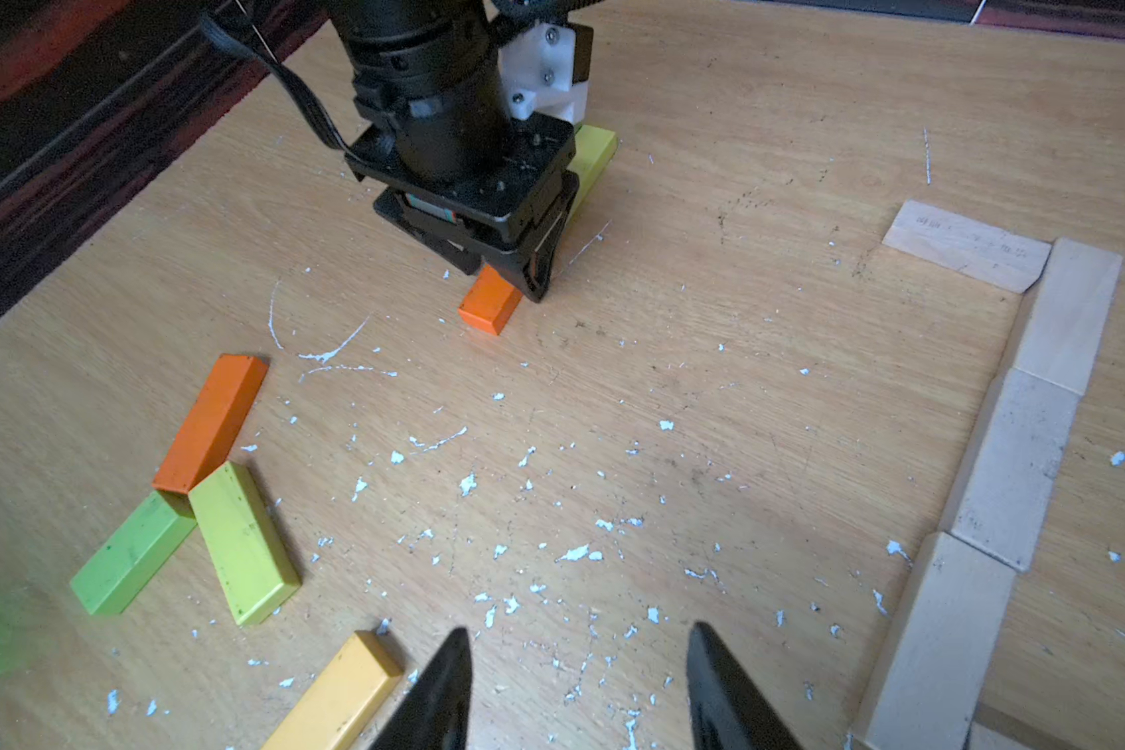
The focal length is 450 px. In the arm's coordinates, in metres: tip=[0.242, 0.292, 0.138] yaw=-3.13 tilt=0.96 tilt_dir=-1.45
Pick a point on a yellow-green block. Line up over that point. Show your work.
Yellow-green block: at (244, 545)
Going straight down, the gripper lands at: (615, 650)
Offset right in the image ≈ -0.200 m
Offset up in the image ≈ 0.046 m
Image right, in the arm's axes = (cos(yaw), sin(yaw)) = (cos(-3.13), sin(-3.13)) = (-1.000, -0.012)
Image up, in the arm's axes = (-sin(yaw), cos(yaw)) = (0.012, -1.000)
Move = offset right · image right + offset up · image up = -0.200 · (-1.000, -0.012) + 0.046 · (0.012, -1.000) = (0.201, -0.044) m
Target = tip + move = (0.242, 0.292) + (0.201, -0.044) = (0.443, 0.248) m
Distance to move = √(0.201² + (-0.044)²) = 0.206 m
Lined up before moving (within 0.02 m)? 0.206 ≥ 0.02, so no
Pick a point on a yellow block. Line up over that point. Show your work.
Yellow block: at (337, 706)
Going straight down, the gripper lands at: (615, 650)
Offset right in the image ≈ -0.127 m
Offset up in the image ≈ -0.022 m
Image right, in the arm's axes = (cos(yaw), sin(yaw)) = (cos(-3.13), sin(-3.13)) = (-1.000, -0.012)
Image up, in the arm's axes = (-sin(yaw), cos(yaw)) = (0.012, -1.000)
Move = offset right · image right + offset up · image up = -0.127 · (-1.000, -0.012) + (-0.022) · (0.012, -1.000) = (0.127, 0.024) m
Target = tip + move = (0.242, 0.292) + (0.127, 0.024) = (0.369, 0.316) m
Distance to move = √(0.127² + 0.024²) = 0.129 m
Lined up before moving (within 0.02 m)? 0.129 ≥ 0.02, so no
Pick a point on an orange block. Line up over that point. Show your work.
Orange block: at (209, 429)
Going straight down, the gripper lands at: (615, 650)
Offset right in the image ≈ -0.250 m
Offset up in the image ≈ 0.114 m
Image right, in the arm's axes = (cos(yaw), sin(yaw)) = (cos(-3.13), sin(-3.13)) = (-1.000, -0.012)
Image up, in the arm's axes = (-sin(yaw), cos(yaw)) = (0.012, -1.000)
Move = offset right · image right + offset up · image up = -0.250 · (-1.000, -0.012) + 0.114 · (0.012, -1.000) = (0.251, -0.111) m
Target = tip + move = (0.242, 0.292) + (0.251, -0.111) = (0.493, 0.181) m
Distance to move = √(0.251² + (-0.111)²) = 0.274 m
Lined up before moving (within 0.02 m)? 0.274 ≥ 0.02, so no
